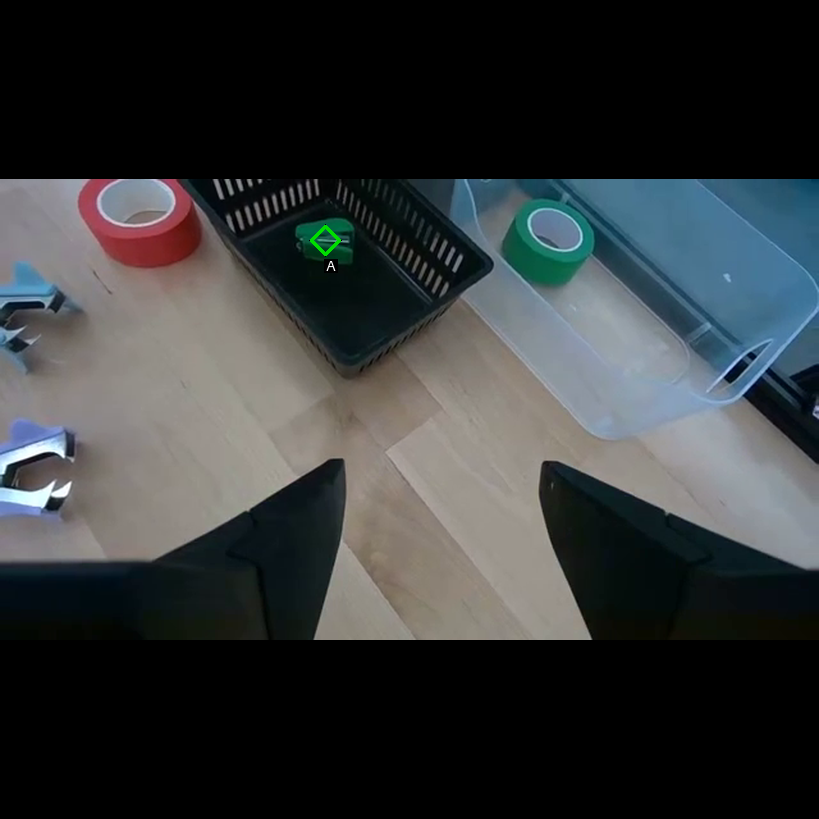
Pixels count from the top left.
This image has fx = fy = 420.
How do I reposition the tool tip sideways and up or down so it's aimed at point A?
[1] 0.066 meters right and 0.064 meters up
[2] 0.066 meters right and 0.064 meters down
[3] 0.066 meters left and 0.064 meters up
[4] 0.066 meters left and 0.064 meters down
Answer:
3
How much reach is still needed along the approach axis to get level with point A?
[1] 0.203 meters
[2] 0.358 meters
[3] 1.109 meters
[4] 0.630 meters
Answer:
1
